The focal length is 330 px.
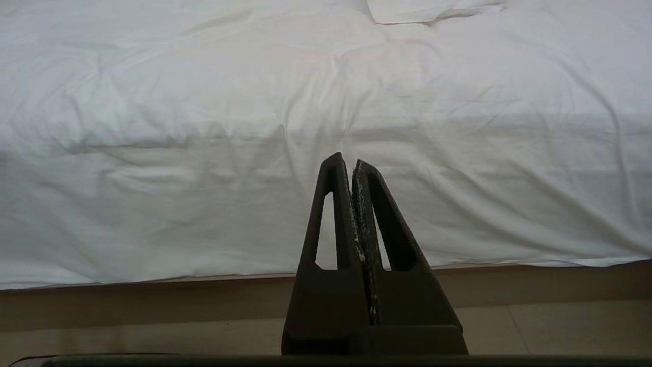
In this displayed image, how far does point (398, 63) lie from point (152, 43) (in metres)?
0.332

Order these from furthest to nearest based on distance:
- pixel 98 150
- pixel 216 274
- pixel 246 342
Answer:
pixel 246 342 > pixel 216 274 > pixel 98 150

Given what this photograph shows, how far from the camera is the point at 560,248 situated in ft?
1.542

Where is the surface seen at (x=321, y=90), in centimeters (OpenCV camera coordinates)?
(-0.5, -10.7, 36.8)

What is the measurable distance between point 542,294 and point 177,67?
866 millimetres

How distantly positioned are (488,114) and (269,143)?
9.44 inches

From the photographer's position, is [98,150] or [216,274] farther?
[216,274]

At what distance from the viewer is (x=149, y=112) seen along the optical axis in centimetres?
36.0

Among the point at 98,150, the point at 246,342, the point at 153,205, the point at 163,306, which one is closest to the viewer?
the point at 98,150

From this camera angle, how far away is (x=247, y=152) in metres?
0.364

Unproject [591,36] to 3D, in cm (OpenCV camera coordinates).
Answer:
(35.8, -20.2, 44.1)

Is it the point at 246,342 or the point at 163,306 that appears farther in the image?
the point at 163,306

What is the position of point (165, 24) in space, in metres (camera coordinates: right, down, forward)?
(-0.249, -0.250, 0.509)

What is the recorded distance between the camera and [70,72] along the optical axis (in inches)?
15.48

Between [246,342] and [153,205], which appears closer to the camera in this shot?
[153,205]

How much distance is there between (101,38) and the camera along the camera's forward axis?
46.9 cm

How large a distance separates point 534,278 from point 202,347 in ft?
2.471

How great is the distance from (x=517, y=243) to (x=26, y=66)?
2.223 feet

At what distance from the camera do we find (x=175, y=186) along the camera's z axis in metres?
0.389

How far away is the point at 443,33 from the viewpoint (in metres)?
0.461

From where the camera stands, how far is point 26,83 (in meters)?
0.381

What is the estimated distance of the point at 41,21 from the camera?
53.9 cm

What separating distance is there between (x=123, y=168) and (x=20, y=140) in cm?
10.5
